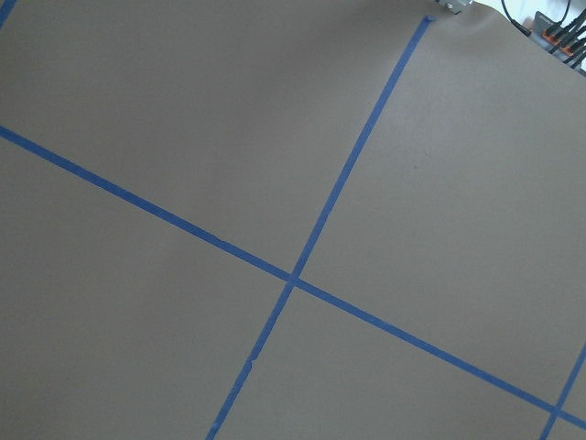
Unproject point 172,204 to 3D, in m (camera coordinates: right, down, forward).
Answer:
(-0.133, -0.019, 0.468)

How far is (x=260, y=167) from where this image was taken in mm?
482

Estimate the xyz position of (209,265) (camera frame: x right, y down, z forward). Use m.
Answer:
(-0.094, 0.048, 0.476)

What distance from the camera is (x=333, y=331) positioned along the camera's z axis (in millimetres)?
501

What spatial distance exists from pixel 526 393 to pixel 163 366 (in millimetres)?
454

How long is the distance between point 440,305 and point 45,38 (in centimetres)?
53.5

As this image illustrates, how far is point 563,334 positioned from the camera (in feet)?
1.81

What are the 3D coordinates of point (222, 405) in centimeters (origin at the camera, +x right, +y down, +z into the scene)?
(-8.1, 20.7, 48.2)

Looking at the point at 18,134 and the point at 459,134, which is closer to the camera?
the point at 18,134

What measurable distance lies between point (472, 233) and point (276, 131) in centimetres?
27.2

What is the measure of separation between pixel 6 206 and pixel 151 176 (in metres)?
0.15

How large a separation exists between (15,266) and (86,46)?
243 millimetres

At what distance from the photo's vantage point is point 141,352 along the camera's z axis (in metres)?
0.47

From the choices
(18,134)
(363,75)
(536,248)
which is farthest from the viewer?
(536,248)

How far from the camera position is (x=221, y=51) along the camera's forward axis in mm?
472

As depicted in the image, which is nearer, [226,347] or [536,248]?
[226,347]

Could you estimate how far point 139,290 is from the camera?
1.523ft

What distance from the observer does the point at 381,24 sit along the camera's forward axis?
0.50m

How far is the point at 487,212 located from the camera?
0.53m

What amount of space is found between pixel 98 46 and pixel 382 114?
0.32m

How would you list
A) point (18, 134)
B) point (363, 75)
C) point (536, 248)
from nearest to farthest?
point (18, 134), point (363, 75), point (536, 248)

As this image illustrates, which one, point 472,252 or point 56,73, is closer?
point 56,73

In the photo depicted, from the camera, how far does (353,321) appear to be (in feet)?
1.66
